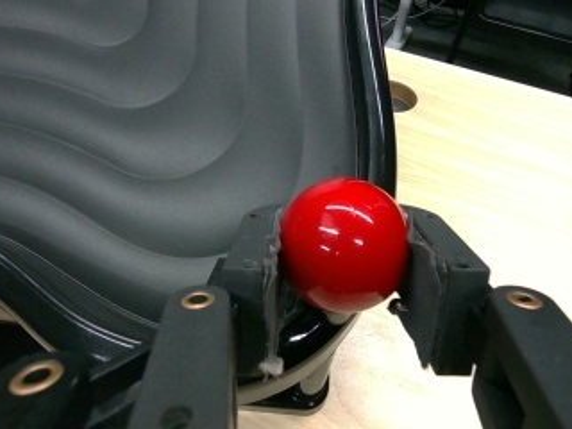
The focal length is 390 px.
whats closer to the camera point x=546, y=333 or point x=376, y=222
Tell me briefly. Point x=546, y=333 is in front.
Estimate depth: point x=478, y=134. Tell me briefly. Its depth is about 33.1 cm.
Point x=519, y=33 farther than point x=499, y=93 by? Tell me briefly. About 58.9 cm.
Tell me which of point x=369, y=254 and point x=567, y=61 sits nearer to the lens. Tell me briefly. Point x=369, y=254 is closer to the camera.
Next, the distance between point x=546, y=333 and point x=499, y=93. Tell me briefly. roughly 37.7 cm
